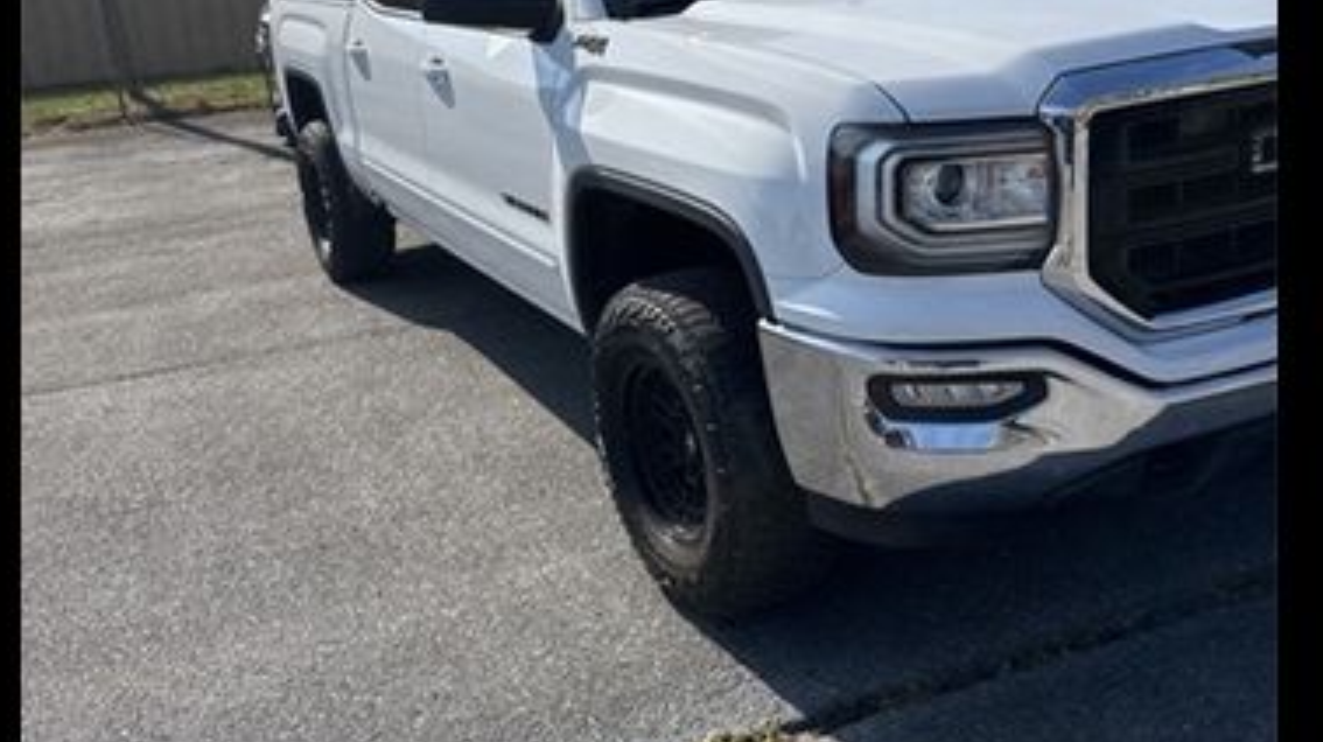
What's the z-distance of the hood seen at 992,26 from the camera, in meters? Digits only.
4.17
